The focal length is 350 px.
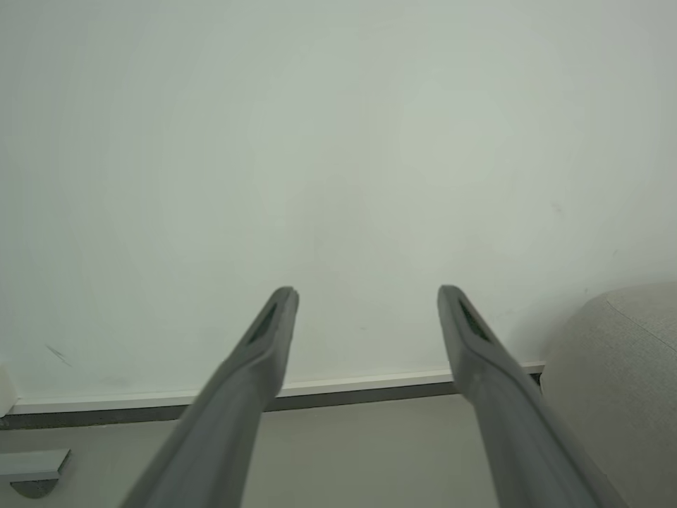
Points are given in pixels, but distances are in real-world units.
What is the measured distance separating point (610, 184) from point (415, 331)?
45.6 centimetres

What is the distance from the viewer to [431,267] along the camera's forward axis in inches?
24.64

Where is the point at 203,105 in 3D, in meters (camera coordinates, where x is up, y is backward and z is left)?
(0.206, -0.491, 0.187)

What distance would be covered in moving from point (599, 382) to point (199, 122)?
707 millimetres

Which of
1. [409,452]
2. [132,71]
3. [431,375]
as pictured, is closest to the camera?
[132,71]

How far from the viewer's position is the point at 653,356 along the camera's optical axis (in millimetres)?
422

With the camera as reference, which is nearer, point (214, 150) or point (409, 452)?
point (214, 150)

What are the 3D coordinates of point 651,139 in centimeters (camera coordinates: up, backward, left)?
(20.7, -57.1, -55.9)

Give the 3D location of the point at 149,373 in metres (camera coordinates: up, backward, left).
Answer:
(-0.225, -0.648, 0.355)

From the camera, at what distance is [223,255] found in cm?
57.5

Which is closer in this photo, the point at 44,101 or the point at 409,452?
the point at 44,101

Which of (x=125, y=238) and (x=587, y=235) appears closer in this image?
(x=125, y=238)

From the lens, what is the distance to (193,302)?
1.973 ft

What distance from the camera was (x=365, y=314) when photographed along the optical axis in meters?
0.65

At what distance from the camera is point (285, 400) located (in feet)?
2.29

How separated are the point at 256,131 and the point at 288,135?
46 millimetres

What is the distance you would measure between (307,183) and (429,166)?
0.655 feet

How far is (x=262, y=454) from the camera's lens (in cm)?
62.3

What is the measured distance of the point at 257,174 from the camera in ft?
1.75

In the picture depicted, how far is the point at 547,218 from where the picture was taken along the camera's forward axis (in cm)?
61.2

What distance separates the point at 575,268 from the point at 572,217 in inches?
4.55

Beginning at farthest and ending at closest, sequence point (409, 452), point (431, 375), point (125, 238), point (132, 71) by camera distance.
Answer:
point (431, 375) → point (409, 452) → point (125, 238) → point (132, 71)

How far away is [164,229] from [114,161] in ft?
0.38
